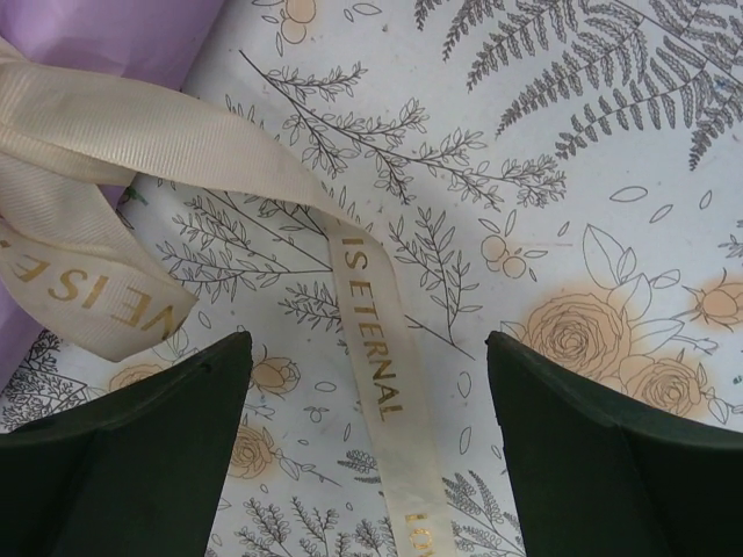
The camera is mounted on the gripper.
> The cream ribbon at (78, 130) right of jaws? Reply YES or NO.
NO
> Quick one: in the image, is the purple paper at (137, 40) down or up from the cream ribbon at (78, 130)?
up
